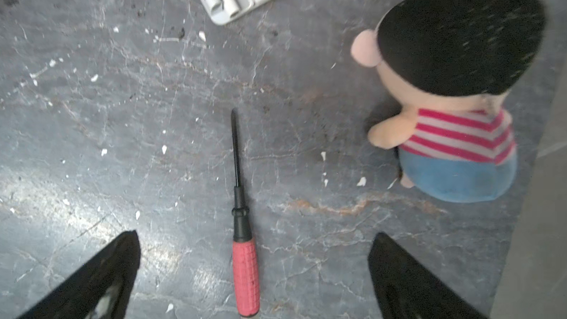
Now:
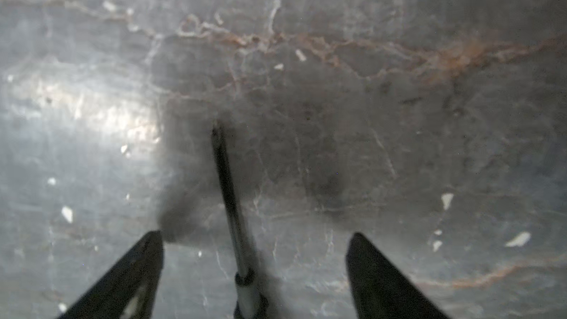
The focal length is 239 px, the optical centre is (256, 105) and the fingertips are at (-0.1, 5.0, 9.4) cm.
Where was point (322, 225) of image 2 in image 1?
[273, 164]
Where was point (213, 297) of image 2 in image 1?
[219, 211]
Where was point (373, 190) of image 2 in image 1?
[292, 147]
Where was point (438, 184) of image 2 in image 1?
[318, 146]
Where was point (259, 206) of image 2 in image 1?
[246, 151]
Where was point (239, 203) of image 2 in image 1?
[238, 149]
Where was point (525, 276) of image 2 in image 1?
[374, 207]
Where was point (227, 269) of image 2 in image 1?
[229, 190]
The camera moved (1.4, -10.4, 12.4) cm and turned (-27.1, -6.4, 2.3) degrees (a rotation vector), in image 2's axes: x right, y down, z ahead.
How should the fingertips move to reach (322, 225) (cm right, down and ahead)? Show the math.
In image 1: (273, 164)
Lens distortion: small
With the camera's turn undone = (273, 164) rotated by (27.1, 6.4, -2.3) degrees = (301, 47)
Shift in y = 47 - 225 = -178 px
Pixels from centre = 47 - 105 = -58 px
Depth = (focal length × move down - pixels from centre × move ahead) / shift = (239 × (-10.4) - (-58) × 12.4) / (-178) = (-2485.6 - (-719.2)) / (-178) = -1766.4 / (-178) = 9.9 cm
Right of the camera ≈ 2.7 cm
Down from the camera ≈ 4.7 cm
From the fingertips = (right, down, depth) - fingertips = (2.7, 4.7, 9.9) - (-0.1, 5.0, 9.4) = (2.8, -0.3, 0.5) cm
Would closing now pinch that exact spot? maybe
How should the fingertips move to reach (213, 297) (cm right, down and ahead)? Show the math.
In image 1: (219, 211)
Lens distortion: small
With the camera's turn undone = (219, 211) rotated by (27.1, 6.4, -2.3) degrees = (250, 92)
Shift in y = 92 - 297 = -205 px
Pixels from centre = 92 - 105 = -13 px
Depth = (focal length × move down - pixels from centre × move ahead) / shift = (239 × (-10.4) - (-13) × 12.4) / (-205) = (-2485.6 - (-161.2)) / (-205) = -2324.4 / (-205) = 11.3 cm
Right of the camera ≈ -2.0 cm
Down from the camera ≈ 8.4 cm
From the fingertips = (right, down, depth) - fingertips = (-2.0, 8.4, 11.3) - (-0.1, 5.0, 9.4) = (-1.9, 3.4, 1.9) cm
Would closing now pinch that exact spot? no
